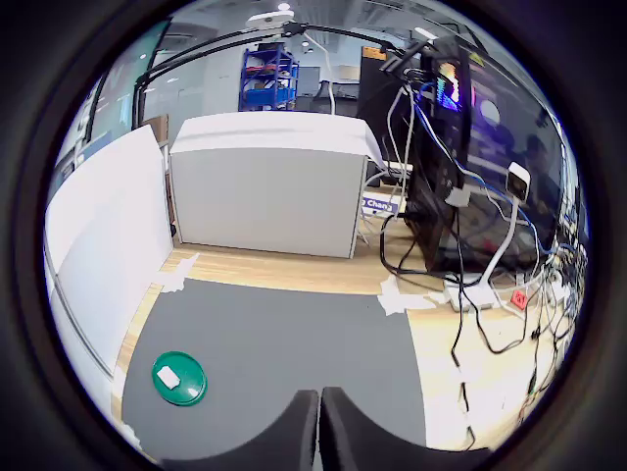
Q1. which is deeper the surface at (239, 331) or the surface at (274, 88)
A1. The surface at (274, 88).

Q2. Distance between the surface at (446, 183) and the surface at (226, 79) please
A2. 163.6 inches.

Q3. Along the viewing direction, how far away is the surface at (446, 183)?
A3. 15.3 inches.

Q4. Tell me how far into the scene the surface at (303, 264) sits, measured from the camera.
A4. 18.5 inches.

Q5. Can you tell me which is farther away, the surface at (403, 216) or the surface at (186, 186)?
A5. The surface at (403, 216).

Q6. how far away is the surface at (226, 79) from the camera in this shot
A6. 130.0 inches.

